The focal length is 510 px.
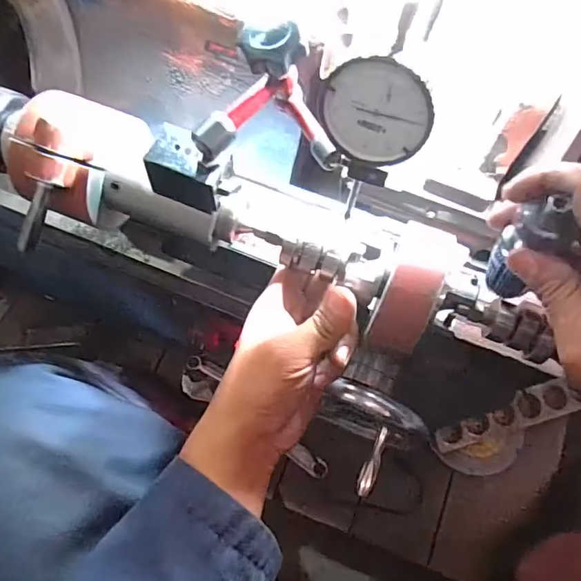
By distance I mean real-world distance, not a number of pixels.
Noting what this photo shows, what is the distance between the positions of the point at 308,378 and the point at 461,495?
0.650m

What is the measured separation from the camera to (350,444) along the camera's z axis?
851 mm

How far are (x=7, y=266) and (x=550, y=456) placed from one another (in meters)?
1.006

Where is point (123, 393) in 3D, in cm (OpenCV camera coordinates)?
(-15.1, 9.3, 46.0)

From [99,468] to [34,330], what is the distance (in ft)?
2.203

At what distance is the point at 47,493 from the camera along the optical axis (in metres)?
0.333

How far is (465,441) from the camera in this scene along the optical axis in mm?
813

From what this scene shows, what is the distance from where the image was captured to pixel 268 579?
336mm

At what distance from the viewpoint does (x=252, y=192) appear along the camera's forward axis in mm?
382

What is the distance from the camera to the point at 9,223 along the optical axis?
885 millimetres

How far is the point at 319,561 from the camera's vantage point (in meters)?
0.913

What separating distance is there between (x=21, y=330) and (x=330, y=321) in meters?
0.811

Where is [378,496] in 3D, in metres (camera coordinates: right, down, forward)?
(0.146, 0.341, 0.846)

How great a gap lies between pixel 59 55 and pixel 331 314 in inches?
16.25

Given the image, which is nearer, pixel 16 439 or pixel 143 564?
pixel 143 564

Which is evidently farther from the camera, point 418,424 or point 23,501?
point 418,424

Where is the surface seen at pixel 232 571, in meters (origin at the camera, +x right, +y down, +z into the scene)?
(-0.034, 0.168, 0.304)

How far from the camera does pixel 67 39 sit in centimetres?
49.8

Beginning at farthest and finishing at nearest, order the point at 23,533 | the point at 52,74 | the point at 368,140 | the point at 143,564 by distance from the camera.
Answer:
the point at 52,74
the point at 23,533
the point at 143,564
the point at 368,140

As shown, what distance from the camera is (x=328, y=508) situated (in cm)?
84.4

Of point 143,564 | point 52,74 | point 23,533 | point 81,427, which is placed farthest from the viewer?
point 52,74

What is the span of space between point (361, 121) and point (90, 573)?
0.962 feet

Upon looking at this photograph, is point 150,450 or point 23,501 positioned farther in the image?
point 150,450
